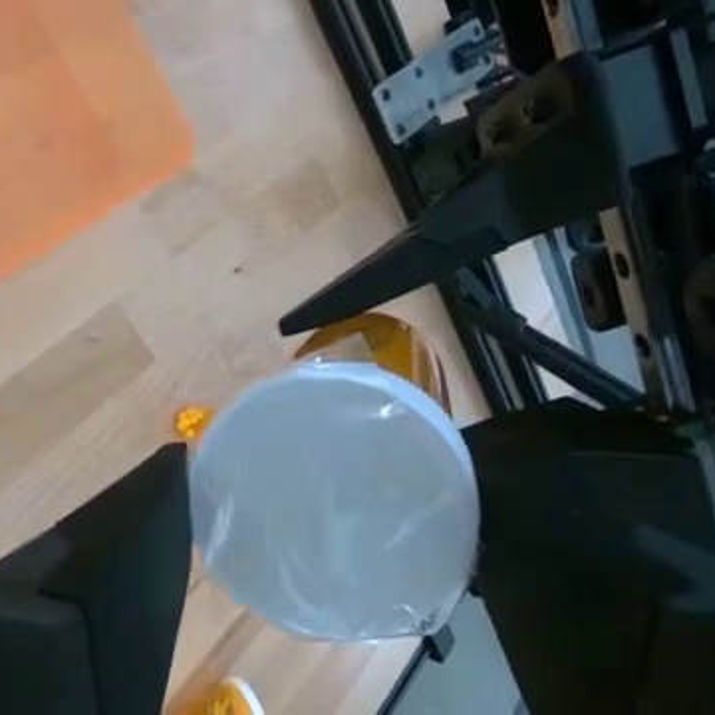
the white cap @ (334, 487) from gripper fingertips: 16 mm
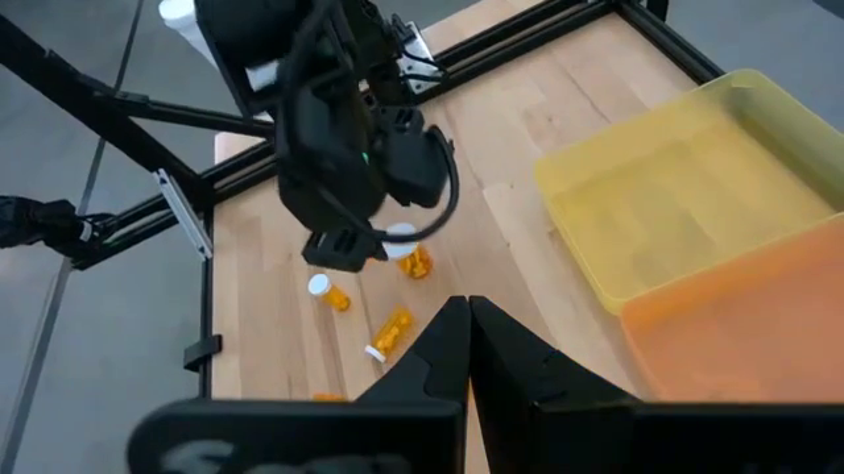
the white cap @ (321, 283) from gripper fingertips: 406 mm
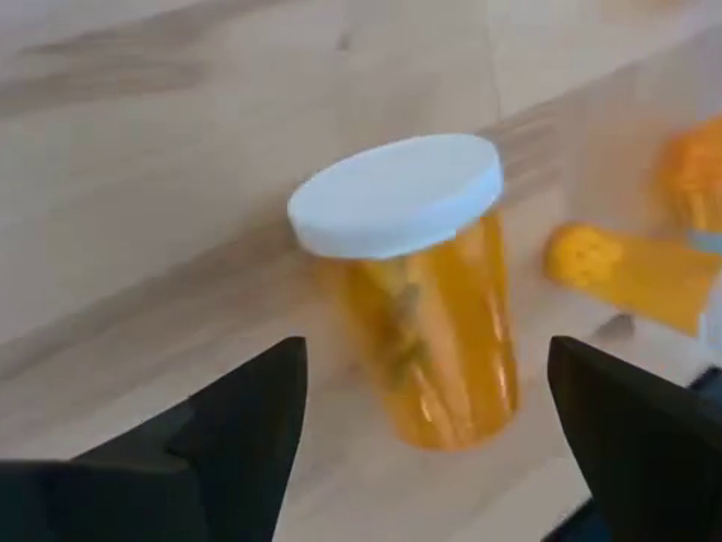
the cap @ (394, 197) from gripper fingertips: 38 mm
